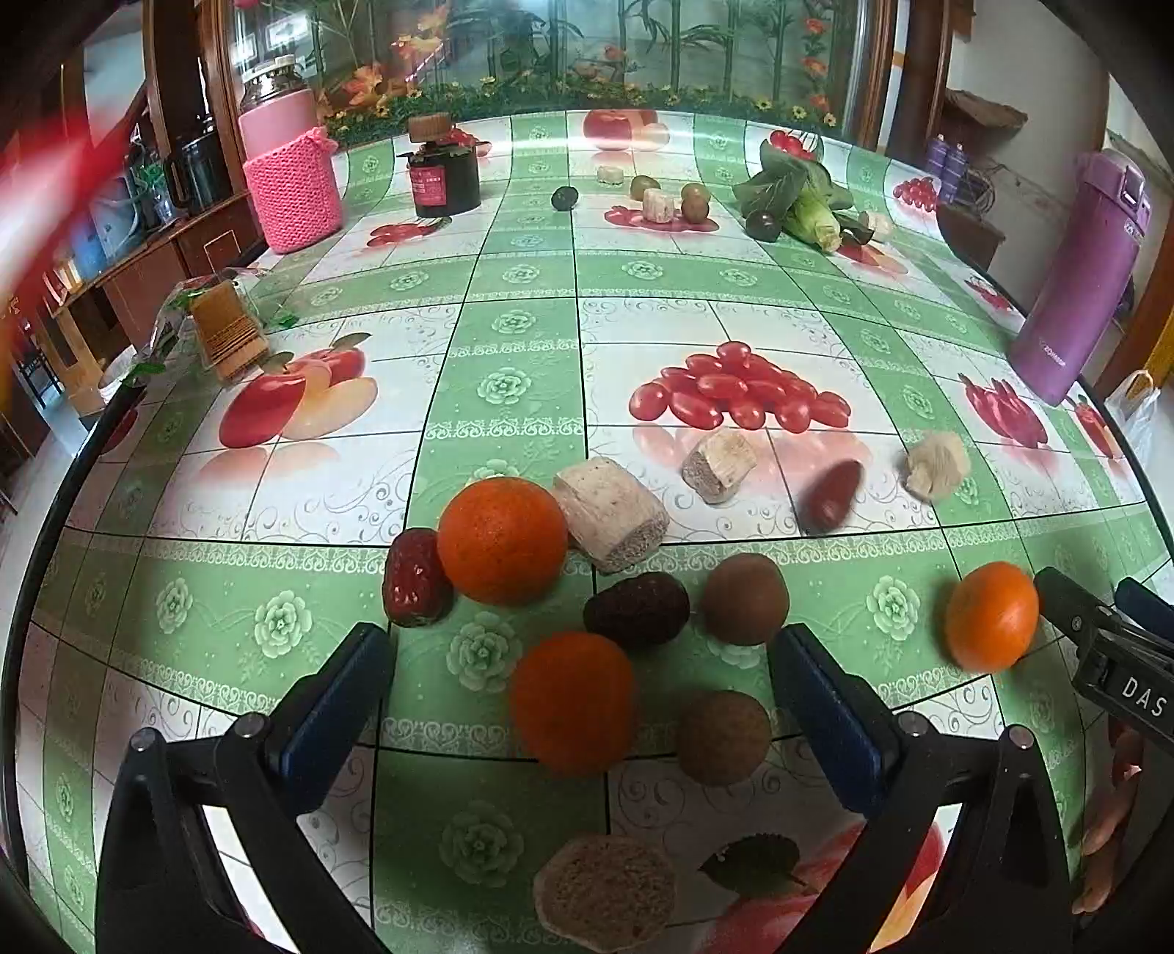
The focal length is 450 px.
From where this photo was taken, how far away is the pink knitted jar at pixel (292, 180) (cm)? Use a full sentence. From where the picture was taken, the pink knitted jar at pixel (292, 180) is about 23.7 cm away.
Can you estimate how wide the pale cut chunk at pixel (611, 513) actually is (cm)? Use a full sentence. The width across the pale cut chunk at pixel (611, 513) works out to 2.3 cm.
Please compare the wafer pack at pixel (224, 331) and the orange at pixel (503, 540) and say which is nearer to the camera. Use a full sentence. Of the two, the wafer pack at pixel (224, 331) and the orange at pixel (503, 540), the one nearest the camera is the orange.
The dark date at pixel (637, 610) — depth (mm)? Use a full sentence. Looking through the camera, the dark date at pixel (637, 610) is about 104 mm away.
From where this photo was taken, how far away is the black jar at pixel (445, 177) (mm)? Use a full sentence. In camera coordinates, the black jar at pixel (445, 177) has a depth of 273 mm.
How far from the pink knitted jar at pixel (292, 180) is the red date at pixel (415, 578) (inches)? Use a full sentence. The actual distance between the red date at pixel (415, 578) and the pink knitted jar at pixel (292, 180) is close to 14.0 in.
